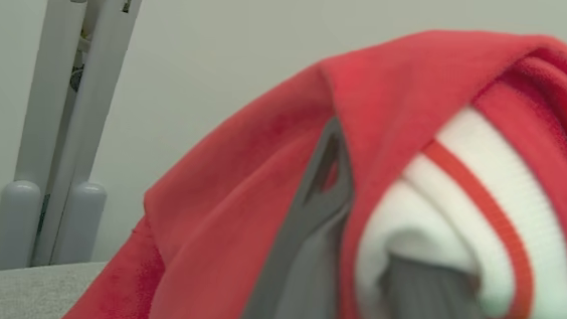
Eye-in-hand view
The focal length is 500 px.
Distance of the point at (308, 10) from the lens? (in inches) I'd estimate 22.9in.
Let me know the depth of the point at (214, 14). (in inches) Around 22.1in.
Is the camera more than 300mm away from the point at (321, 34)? Yep
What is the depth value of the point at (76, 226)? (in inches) Maybe 26.5in.
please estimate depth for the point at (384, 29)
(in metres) Around 0.619m.
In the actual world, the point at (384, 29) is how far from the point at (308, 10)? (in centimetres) Around 10.8cm.
